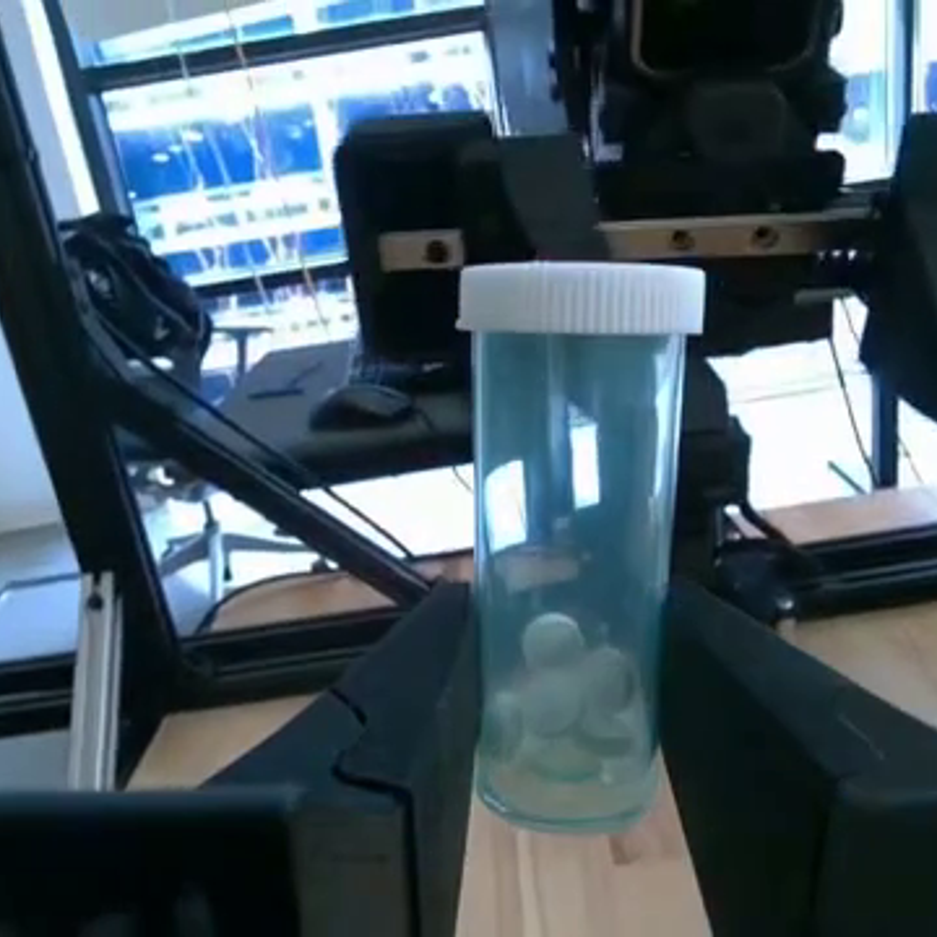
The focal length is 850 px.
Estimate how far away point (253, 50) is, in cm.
316.7
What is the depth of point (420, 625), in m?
0.091
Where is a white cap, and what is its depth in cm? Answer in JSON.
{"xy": [521, 298], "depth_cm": 8.8}
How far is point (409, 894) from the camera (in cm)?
6.2
